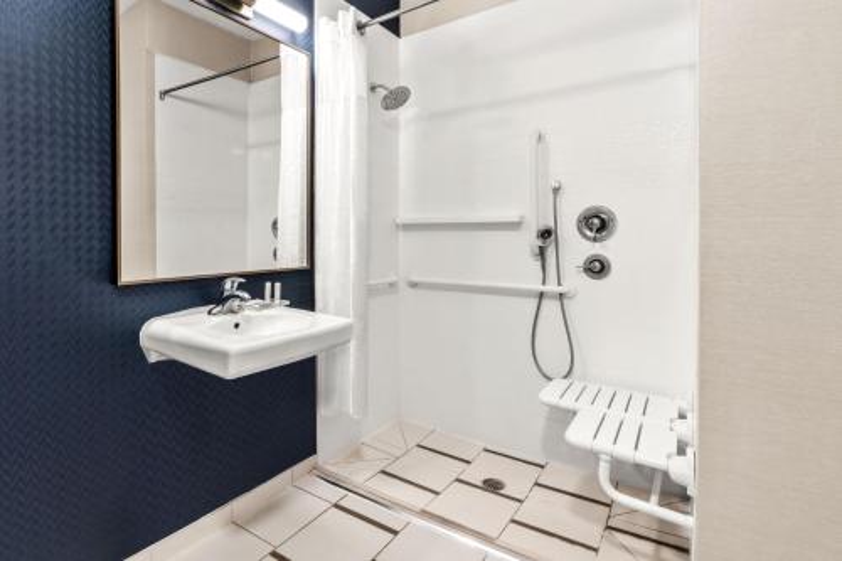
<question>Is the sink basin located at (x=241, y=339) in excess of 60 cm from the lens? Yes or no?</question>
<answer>Yes.</answer>
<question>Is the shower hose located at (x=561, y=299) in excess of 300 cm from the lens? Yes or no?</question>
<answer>No.</answer>
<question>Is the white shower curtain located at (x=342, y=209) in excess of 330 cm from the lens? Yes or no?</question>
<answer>No.</answer>
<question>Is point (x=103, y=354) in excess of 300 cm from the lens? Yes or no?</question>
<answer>No.</answer>
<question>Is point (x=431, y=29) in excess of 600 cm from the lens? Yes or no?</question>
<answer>No.</answer>
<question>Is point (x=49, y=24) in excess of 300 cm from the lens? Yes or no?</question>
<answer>No.</answer>
